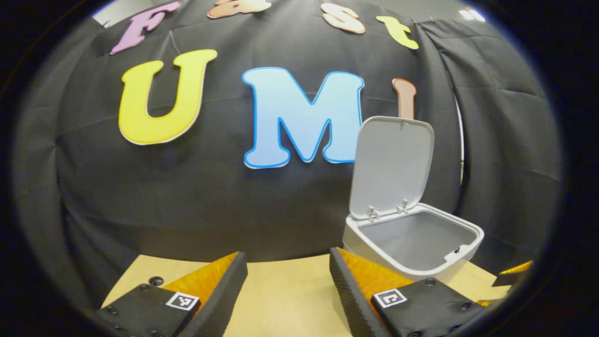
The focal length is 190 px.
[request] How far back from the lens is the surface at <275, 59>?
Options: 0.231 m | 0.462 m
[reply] 0.462 m
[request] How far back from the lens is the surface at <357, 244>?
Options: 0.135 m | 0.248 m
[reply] 0.248 m
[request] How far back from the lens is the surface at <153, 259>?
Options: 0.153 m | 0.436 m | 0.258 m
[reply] 0.436 m
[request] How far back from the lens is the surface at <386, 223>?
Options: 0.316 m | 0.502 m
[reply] 0.316 m
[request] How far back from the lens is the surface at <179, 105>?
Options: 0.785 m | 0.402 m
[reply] 0.402 m
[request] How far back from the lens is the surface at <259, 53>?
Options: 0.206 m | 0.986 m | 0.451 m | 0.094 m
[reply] 0.451 m
